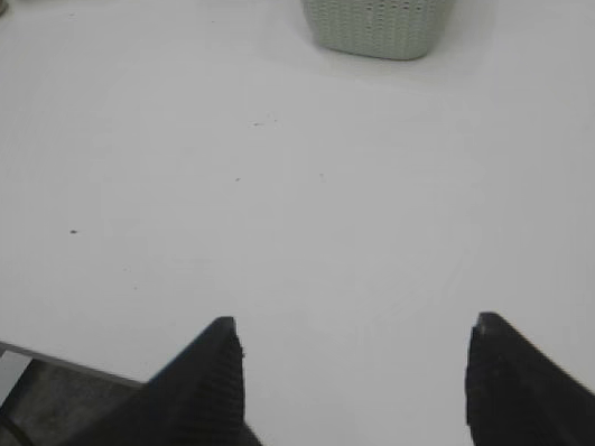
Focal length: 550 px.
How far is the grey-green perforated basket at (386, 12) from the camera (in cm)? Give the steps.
Actual span: about 13.2 cm
Opposite edges: (305, 13), (448, 13)
Apparent span = 448 - 305 = 143 px
Depth = focal length * actual span / apparent span = 550 * 13.2 / 143 = 50.8 cm
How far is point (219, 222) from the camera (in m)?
0.417
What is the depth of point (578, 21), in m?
0.569
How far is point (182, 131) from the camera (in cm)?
47.5
